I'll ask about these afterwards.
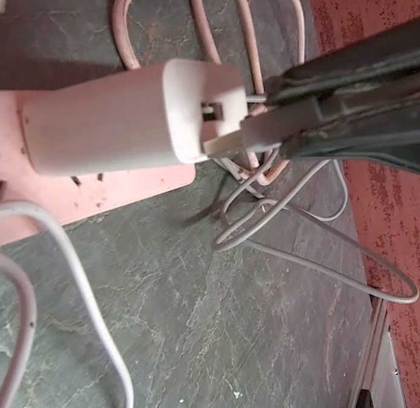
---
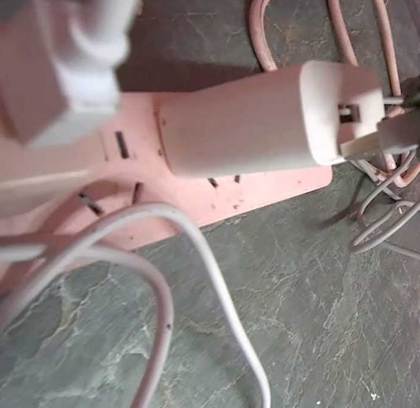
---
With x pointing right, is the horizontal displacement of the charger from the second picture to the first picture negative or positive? negative
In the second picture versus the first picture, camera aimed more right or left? left
